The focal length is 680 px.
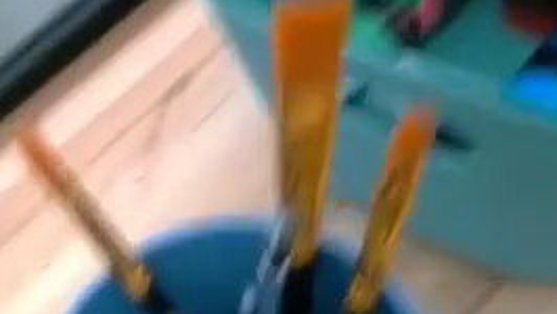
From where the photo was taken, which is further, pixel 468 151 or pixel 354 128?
pixel 354 128

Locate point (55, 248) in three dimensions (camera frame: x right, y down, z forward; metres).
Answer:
(-0.105, 0.043, 0.309)

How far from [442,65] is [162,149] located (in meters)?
0.137

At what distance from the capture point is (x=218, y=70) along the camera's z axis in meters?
0.360

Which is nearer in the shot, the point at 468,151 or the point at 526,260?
the point at 468,151

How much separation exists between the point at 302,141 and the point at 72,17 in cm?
29.4

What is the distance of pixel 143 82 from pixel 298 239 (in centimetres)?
24.5

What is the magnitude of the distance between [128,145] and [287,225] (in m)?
0.218

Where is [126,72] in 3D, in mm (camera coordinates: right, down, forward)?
(-84, -46, 371)

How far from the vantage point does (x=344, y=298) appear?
5.75 inches

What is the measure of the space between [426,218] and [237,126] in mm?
113

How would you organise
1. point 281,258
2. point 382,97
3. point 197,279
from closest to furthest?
1. point 281,258
2. point 197,279
3. point 382,97

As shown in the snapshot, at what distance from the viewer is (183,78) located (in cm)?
36.1

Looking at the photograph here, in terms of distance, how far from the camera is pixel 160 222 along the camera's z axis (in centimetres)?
30.9

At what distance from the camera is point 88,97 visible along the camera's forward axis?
0.365 meters

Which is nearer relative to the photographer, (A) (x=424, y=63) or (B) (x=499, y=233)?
(B) (x=499, y=233)

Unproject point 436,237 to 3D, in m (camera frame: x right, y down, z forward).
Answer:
(0.060, 0.032, 0.268)

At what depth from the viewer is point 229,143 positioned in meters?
0.329

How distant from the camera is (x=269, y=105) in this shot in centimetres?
26.5

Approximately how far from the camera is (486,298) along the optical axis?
0.864 feet

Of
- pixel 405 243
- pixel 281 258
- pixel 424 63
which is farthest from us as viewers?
pixel 424 63

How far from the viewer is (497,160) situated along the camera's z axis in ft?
0.637

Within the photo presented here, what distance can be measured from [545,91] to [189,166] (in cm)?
15.6
